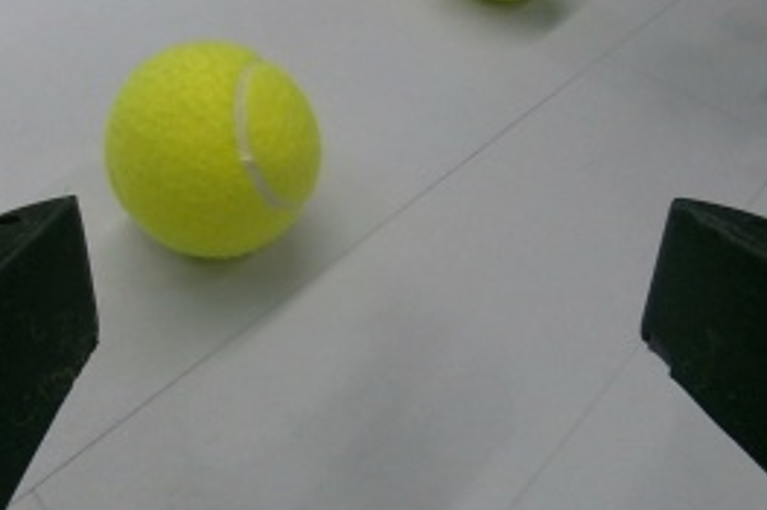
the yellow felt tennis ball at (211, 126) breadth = 0.063 m
